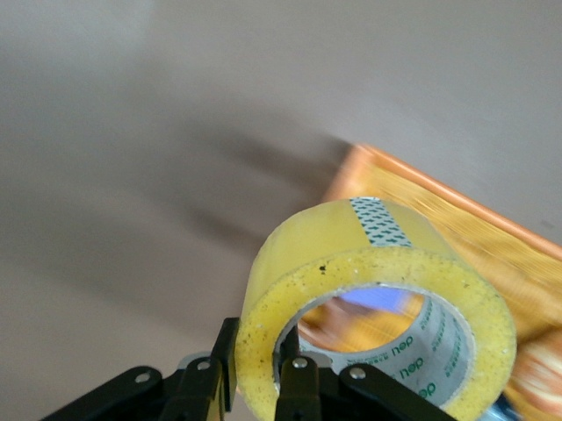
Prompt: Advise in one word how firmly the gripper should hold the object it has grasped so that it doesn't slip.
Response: Firmly

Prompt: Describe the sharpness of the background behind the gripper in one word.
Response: Blurry

Prompt: Give the depth of the tape located at (378,299) relative to the camera.
Response: 12.4 inches.

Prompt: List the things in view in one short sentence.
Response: A black gripper holds a roll of clear yellowish tape above a grey surface, with a blurred orange-rimmed yellow container holding other items behind it.

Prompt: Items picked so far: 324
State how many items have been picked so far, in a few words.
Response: 324 items

